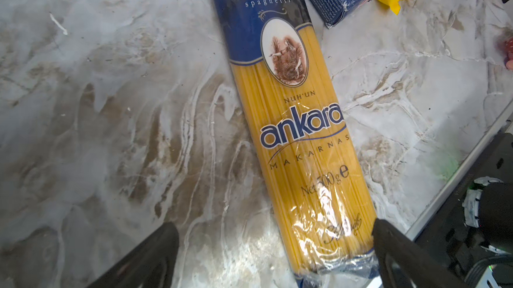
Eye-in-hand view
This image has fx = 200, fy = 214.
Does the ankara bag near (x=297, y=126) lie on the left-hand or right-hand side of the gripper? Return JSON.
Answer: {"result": "right"}
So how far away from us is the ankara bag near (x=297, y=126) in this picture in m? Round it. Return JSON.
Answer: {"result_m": 0.15}
